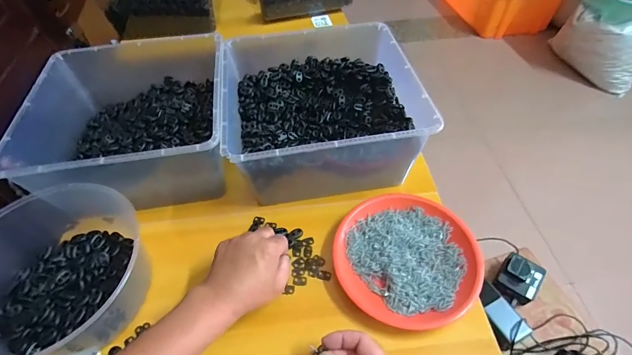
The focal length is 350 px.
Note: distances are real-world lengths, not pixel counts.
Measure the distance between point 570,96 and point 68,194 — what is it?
6.074ft

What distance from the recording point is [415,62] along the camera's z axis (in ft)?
5.20

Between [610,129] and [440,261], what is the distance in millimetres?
1425

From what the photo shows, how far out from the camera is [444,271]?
47.3 centimetres

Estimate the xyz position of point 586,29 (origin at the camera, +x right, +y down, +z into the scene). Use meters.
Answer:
(1.157, -0.635, 1.488)

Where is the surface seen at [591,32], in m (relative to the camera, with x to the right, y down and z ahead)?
(1.163, -0.612, 1.470)

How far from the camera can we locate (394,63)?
24.04 inches

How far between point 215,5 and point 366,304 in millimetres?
948

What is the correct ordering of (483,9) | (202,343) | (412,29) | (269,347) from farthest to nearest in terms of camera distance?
1. (412,29)
2. (483,9)
3. (269,347)
4. (202,343)

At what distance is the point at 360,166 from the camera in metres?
0.53

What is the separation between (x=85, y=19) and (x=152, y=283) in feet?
4.63

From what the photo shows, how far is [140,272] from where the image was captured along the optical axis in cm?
48.2

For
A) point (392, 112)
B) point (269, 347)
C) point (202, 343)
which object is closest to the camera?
point (202, 343)

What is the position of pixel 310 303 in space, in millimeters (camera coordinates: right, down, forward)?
(-8, 169, 469)

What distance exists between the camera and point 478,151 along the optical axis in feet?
4.09

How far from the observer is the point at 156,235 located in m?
0.52

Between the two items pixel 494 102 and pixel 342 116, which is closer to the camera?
pixel 342 116

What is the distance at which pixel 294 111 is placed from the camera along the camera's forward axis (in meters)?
0.63

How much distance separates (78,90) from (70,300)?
38.3 cm

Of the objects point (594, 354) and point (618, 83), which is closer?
point (594, 354)

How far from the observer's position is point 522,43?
1.93m

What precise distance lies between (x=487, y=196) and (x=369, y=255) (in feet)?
2.83
